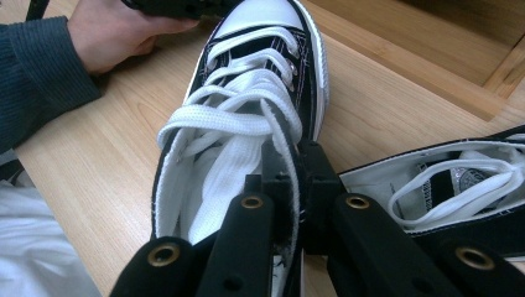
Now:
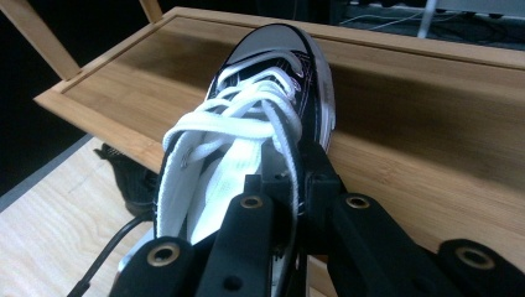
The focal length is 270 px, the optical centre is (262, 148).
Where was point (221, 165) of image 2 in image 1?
moved
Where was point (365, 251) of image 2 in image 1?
on the gripper
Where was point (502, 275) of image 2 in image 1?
on the gripper
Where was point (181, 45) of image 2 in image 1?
out of view
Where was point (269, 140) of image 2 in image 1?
moved
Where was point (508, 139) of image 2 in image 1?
out of view
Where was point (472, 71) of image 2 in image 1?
out of view
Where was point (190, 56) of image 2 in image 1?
out of view
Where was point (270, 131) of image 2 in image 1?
moved
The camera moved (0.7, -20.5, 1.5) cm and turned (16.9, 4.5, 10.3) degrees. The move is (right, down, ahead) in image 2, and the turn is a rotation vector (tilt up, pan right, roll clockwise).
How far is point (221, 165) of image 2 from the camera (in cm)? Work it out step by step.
Same point in image 1: it moved, so can't triangulate
Depth ≈ 12.9 cm
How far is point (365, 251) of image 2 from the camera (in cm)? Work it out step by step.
Same point in image 1: it moves with the camera, so can't triangulate
Depth ≈ 5.7 cm
